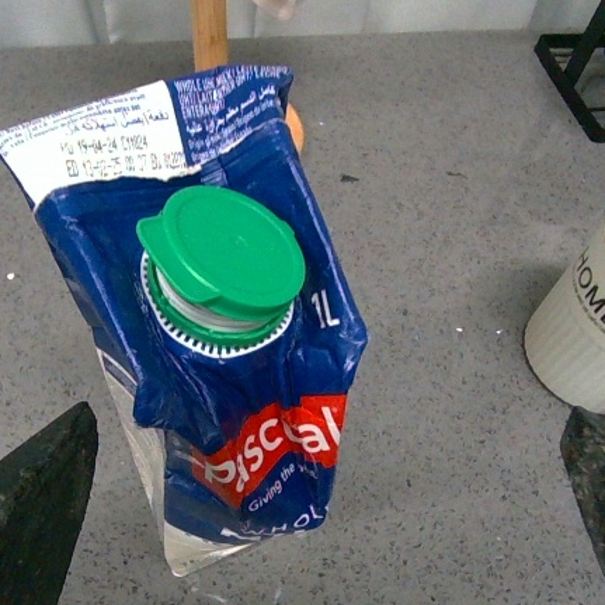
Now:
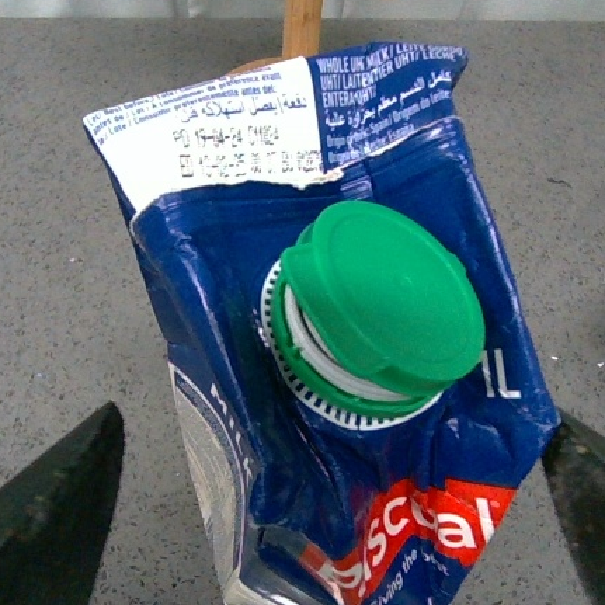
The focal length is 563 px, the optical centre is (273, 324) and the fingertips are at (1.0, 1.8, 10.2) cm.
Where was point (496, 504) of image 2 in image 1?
[335, 409]
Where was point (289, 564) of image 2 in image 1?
[183, 475]
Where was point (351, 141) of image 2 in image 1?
[209, 143]
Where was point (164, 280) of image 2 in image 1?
[60, 253]
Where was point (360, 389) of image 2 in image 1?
[214, 323]
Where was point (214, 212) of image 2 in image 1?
[95, 201]
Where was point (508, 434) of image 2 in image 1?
[335, 352]
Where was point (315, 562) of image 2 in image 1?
[199, 466]
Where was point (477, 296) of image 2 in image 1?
[302, 249]
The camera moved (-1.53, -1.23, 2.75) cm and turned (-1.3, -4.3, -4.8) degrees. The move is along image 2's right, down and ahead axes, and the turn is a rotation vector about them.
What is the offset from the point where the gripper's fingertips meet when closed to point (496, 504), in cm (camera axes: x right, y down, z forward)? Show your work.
Match in image 1: (335, 409)
Lens distortion: small
Without the rotation = (335, 409) rotated by (1.3, 4.3, 4.8) degrees = (371, 404)
Shift in x = 371 − 496 = -125 px
Pixels from centre = 371 − 273 = 98 px
Depth = (focal length × move right − pixels from centre × move ahead) / shift = (563 × (-1.53) − 98 × 2.75) / (-125) = (-861.39 − 269.5) / (-125) = -1130.89 / (-125) = 9.0 cm
Right of the camera = (x − centre x) × depth / focal length = (496 − 273) × 9.0 / 563 = 3.6 cm
Down from the camera = (y − centre y) × depth / focal length = (504 − 324) × 9.0 / 563 = 2.9 cm
From the fingertips = (right, down, depth) − fingertips = (3.6, 2.9, 9.0) − (1.0, 1.8, 10.2) = (2.6, 1.1, -1.2) cm
Between the fingers? maybe
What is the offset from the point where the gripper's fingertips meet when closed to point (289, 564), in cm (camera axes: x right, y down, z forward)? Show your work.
Match in image 1: (183, 475)
Lens distortion: small
Without the rotation = (183, 475) rotated by (1.3, 4.3, 4.8) degrees = (215, 454)
Shift in y = 454 − 564 = -110 px
Pixels from centre = 454 − 324 = 130 px
Depth = (focal length × move down − pixels from centre × move ahead) / shift = (563 × (-1.23) − 130 × 2.75) / (-110) = (-692.49 − 357.5) / (-110) = -1049.99 / (-110) = 9.5 cm
Right of the camera = (x − centre x) × depth / focal length = (289 − 273) × 9.5 / 563 = 0.3 cm
Down from the camera = (y − centre y) × depth / focal length = (564 − 324) × 9.5 / 563 = 4.0 cm
From the fingertips = (right, down, depth) − fingertips = (0.3, 4.0, 9.5) − (1.0, 1.8, 10.2) = (-0.7, 2.2, -0.7) cm
Between the fingers? maybe
